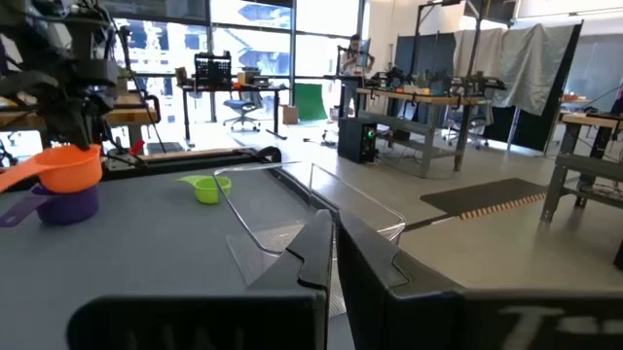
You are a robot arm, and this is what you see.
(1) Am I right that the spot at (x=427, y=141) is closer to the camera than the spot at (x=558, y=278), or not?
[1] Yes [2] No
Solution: 2
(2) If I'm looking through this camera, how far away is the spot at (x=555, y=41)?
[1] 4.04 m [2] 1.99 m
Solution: 1
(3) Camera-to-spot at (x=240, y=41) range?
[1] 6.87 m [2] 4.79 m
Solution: 2
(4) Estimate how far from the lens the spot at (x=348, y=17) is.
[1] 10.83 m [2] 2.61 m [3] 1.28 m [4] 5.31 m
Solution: 4
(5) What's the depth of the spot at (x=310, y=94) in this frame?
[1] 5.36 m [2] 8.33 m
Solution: 1
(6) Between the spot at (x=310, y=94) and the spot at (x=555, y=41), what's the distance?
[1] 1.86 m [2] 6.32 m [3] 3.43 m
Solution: 3
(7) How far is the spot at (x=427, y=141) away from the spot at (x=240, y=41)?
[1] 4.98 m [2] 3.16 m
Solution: 2
